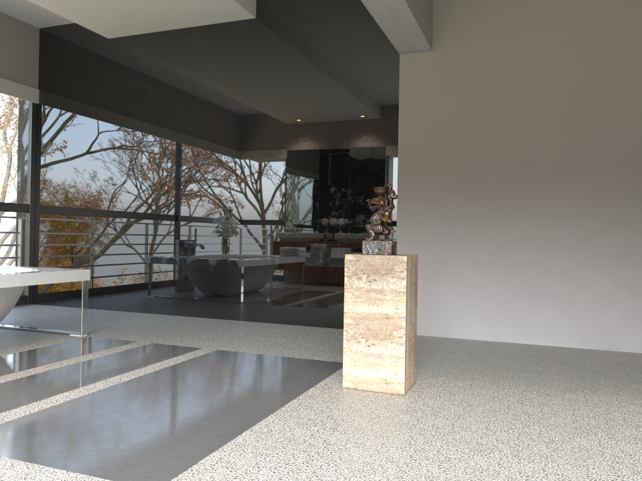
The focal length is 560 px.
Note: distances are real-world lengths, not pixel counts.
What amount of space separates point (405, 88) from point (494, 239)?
1429mm

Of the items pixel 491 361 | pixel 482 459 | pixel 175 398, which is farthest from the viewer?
pixel 491 361

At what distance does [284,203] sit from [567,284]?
241cm

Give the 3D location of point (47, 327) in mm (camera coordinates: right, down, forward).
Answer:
(-2250, 761, 4581)

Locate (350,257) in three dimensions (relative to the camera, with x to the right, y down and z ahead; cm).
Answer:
(15, 12, 287)

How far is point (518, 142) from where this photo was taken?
427 centimetres

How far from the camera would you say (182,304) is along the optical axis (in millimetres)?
5346

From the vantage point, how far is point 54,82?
19.5 ft

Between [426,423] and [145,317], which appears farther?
[145,317]

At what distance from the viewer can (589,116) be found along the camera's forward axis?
4093mm

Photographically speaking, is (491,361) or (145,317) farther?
(145,317)

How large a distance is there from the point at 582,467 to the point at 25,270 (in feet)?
13.1

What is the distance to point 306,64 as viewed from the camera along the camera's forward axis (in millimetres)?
4906

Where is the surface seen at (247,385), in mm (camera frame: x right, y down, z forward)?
(-382, 788, 2906)

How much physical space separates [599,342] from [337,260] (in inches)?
82.7

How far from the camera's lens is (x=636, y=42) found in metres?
3.99

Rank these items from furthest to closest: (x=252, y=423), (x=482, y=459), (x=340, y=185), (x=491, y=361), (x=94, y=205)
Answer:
(x=94, y=205) > (x=340, y=185) > (x=491, y=361) > (x=252, y=423) > (x=482, y=459)

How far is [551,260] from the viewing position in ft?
13.7

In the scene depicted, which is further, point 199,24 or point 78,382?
point 199,24

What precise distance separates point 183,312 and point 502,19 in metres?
3.79

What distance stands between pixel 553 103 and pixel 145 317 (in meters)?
3.98

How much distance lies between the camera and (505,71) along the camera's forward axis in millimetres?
4310

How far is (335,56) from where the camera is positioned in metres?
4.81
